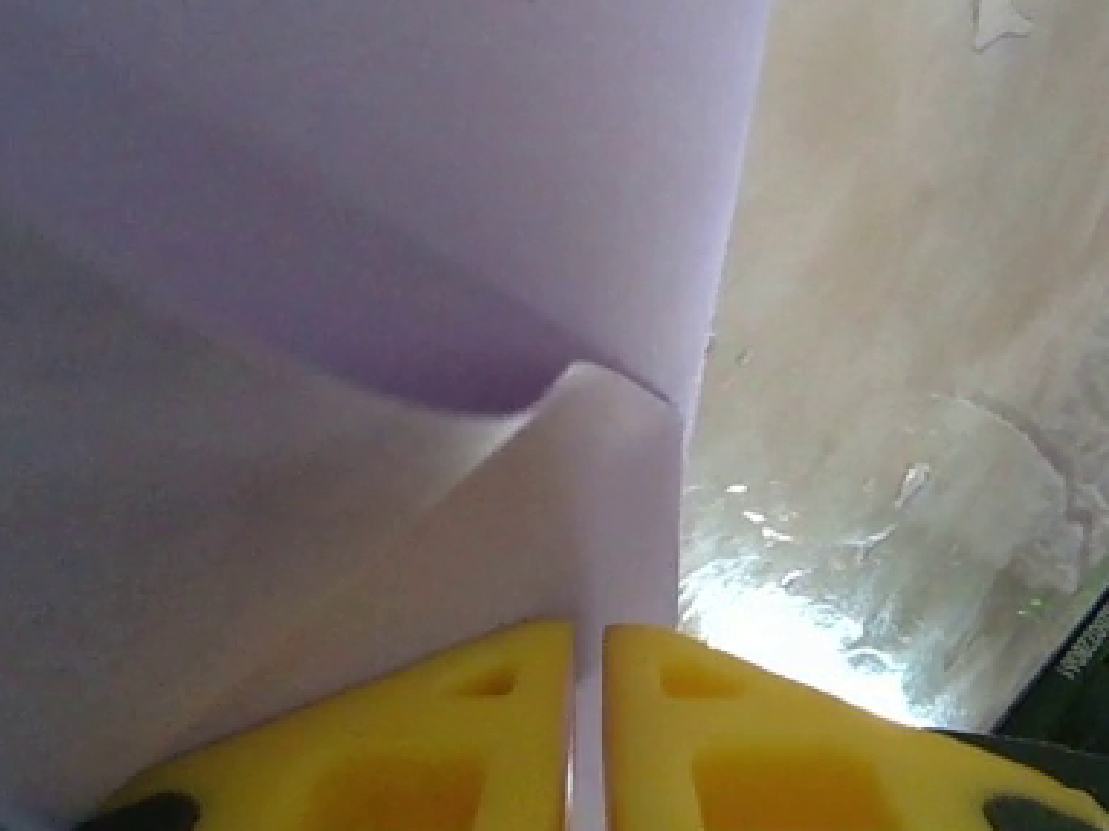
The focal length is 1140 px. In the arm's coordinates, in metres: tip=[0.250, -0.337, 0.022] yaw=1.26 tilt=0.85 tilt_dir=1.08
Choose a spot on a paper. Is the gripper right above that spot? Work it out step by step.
Paper: pixel (204, 59)
Where the gripper would land: (533, 636)
Gap right in the image ≈ -0.019 m
Gap up in the image ≈ 0.059 m
Image right, in the arm's axes = (cos(yaw), sin(yaw)) = (cos(1.26), sin(1.26)) = (0.306, 0.952)
Image up, in the arm's axes = (-sin(yaw), cos(yaw)) = (-0.952, 0.306)
Move = gap right × image right + gap up × image up = -0.019 × (0.306, 0.952) + 0.059 × (-0.952, 0.306) = (-0.062, 0.000) m
New position = tip + move = (0.250, -0.337) + (-0.062, 0.000) = (0.188, -0.337) m
Length of the move = √((-0.062)² + 0.000²) = 0.062 m
Lined up (within 0.02 m)? 0.062 ≥ 0.02, so no
